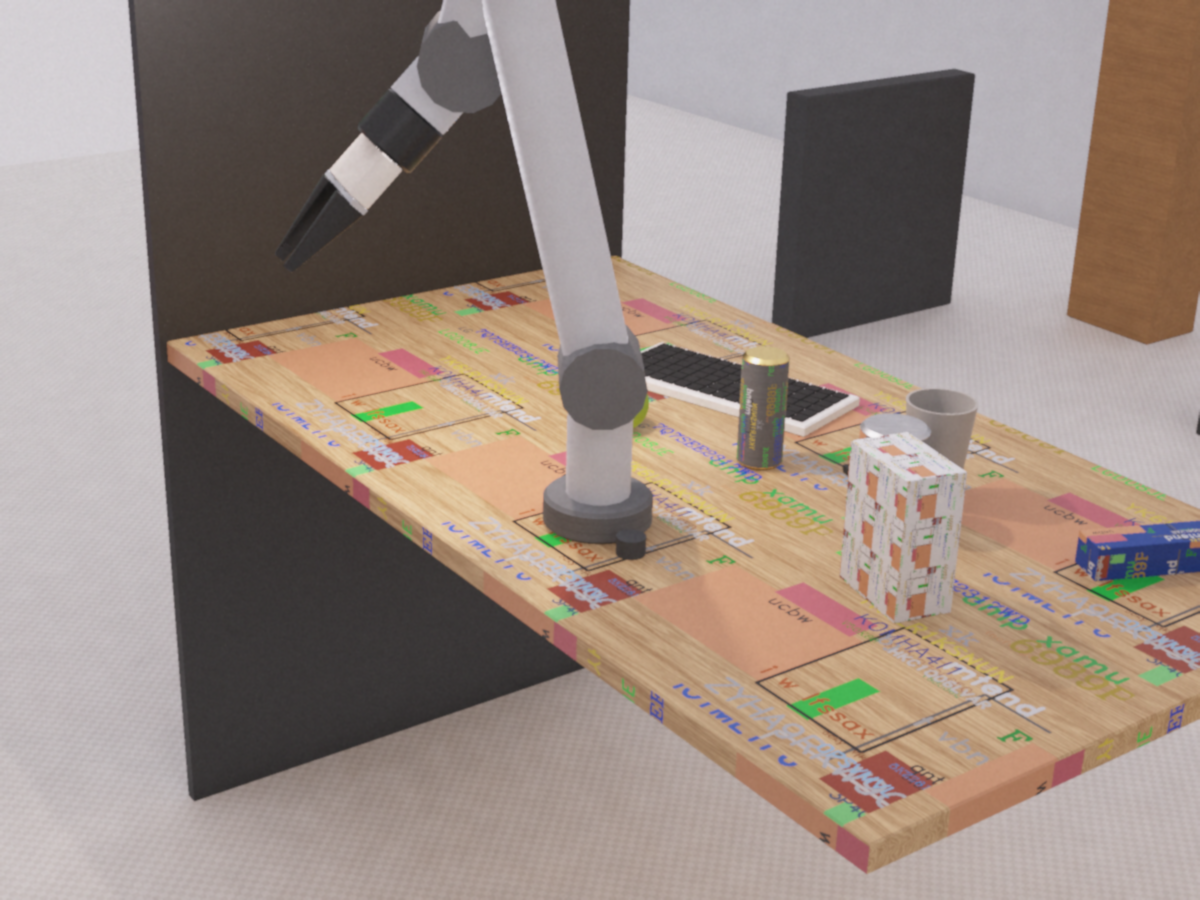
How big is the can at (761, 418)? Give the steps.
True size ≈ 14.0 cm
Edges: (758, 469), (766, 346)
Size in the image = √((766 - 758)² + (469 - 346)²) = 123 px
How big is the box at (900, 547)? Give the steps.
True size ≈ 18.4 cm
Edges: (894, 623), (911, 435)
Size in the image = √((911 - 894)² + (623 - 435)²) = 189 px
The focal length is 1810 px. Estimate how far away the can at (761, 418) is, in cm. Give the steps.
Distance = focal length × true size / size in the image = 1810 × 14.0 / 123 = 206.0 cm
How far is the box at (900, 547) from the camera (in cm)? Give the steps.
Distance = focal length × true size / size in the image = 1810 × 18.4 / 189 = 176.2 cm
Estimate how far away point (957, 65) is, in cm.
582.5
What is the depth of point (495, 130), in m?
2.587
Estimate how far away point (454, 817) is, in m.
2.655
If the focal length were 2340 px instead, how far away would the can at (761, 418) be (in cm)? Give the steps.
Distance = focal length × true size / size in the image = 2340 × 14.0 / 123 = 266.3 cm
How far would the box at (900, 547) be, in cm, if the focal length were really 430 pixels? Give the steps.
Distance = focal length × true size / size in the image = 430 × 18.4 / 189 = 41.9 cm
